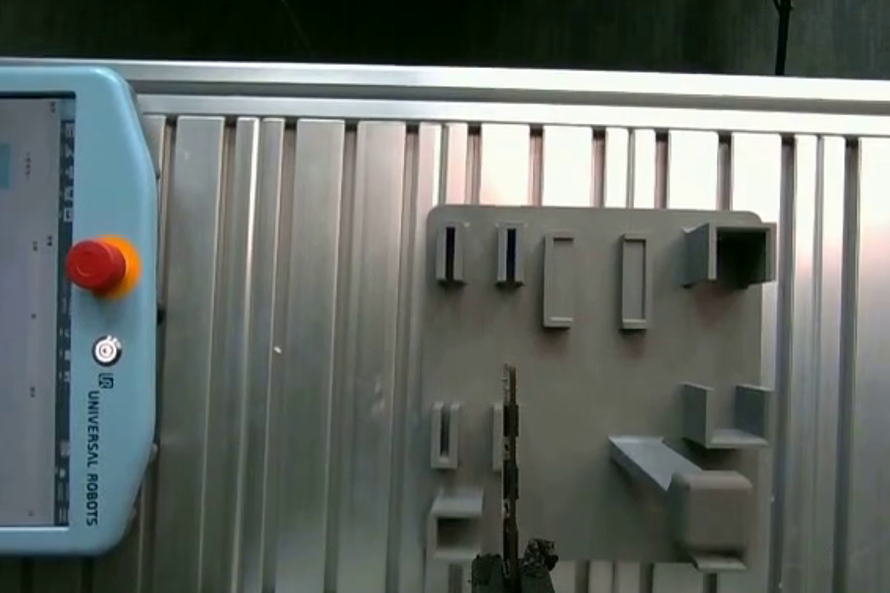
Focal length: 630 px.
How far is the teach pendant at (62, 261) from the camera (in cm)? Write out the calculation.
Actual size ≈ 28.9 cm
Edges: (62, 66), (62, 552)
Size in pixels = 552 - 66 = 486 px
Distance = focal length * actual size / size in pixels = 630 * 28.9 / 486 = 37.5 cm
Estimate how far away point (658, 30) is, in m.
1.205
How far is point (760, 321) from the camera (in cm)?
38.2
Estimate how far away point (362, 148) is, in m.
0.397
